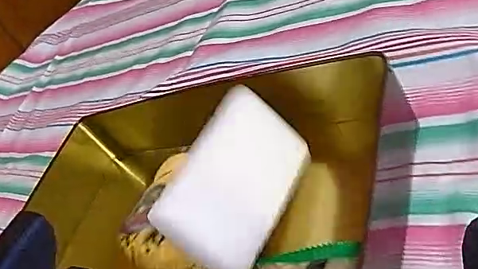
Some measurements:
Verify: width of the white sponge at pixel (223, 204) > 1.3 inches? Answer yes or no. Answer: Yes.
How long is the white sponge at pixel (223, 204) physically? Answer: Around 3 inches.
